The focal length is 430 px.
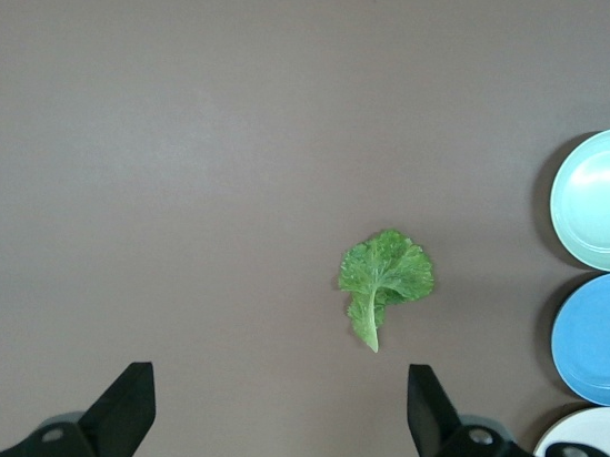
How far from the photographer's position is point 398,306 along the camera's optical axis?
0.64 metres

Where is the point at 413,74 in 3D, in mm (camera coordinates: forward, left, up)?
(599, -152, 216)

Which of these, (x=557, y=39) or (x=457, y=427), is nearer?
(x=457, y=427)

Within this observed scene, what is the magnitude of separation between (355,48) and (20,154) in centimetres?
50.8

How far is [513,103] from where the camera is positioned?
59.9cm

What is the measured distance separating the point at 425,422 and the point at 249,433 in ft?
1.99

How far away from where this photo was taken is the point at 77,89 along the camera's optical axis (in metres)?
0.61

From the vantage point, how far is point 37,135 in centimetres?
62.4

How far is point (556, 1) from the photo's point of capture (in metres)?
0.58

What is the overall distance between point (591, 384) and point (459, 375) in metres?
0.19

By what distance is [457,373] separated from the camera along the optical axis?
25.26 inches

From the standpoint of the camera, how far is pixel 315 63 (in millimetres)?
601

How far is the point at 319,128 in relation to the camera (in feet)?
2.00

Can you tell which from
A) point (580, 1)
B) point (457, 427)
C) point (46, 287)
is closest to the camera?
point (457, 427)

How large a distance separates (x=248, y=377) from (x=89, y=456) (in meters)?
0.59

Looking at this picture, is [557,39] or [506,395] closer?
[557,39]

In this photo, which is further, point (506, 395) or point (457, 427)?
point (506, 395)

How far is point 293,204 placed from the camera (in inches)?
24.55

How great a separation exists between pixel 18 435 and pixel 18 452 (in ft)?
2.42

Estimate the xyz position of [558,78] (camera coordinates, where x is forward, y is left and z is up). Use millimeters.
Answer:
(593, -354, 210)

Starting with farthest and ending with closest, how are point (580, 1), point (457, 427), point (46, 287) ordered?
point (46, 287)
point (580, 1)
point (457, 427)

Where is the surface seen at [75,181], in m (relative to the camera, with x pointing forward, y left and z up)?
(0.629, 0.337, 0.069)

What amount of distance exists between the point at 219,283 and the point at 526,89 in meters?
0.52
